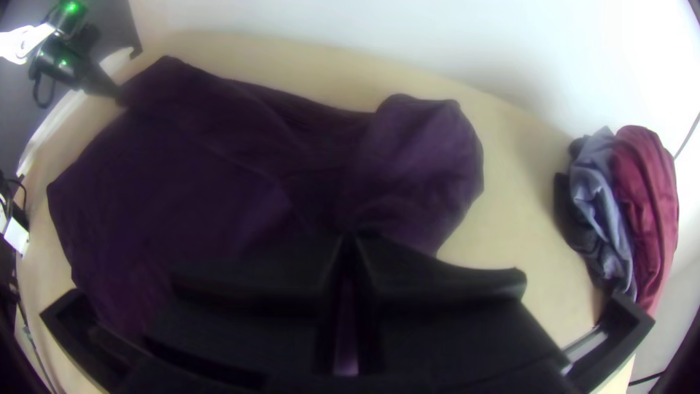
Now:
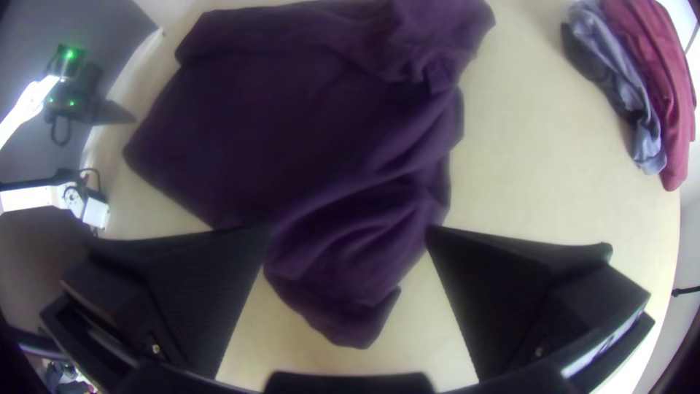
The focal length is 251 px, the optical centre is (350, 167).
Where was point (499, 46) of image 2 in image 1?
[486, 210]
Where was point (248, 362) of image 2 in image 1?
out of view
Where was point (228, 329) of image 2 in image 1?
on the gripper
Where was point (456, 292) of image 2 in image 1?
on the gripper
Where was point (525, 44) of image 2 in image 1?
[515, 206]
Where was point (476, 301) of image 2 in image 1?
on the gripper
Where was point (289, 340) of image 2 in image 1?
out of view
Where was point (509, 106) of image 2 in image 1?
hidden
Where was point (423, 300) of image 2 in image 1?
out of view
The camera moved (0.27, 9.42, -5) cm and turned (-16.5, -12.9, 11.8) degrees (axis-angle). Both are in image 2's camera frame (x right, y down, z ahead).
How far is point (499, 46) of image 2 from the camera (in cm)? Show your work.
In image 1: (486, 210)
Lens distortion: too large to triangulate
Depth: about 23.2 cm
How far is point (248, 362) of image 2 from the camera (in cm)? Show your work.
In image 1: out of view, so can't triangulate
Depth: about 17.5 cm
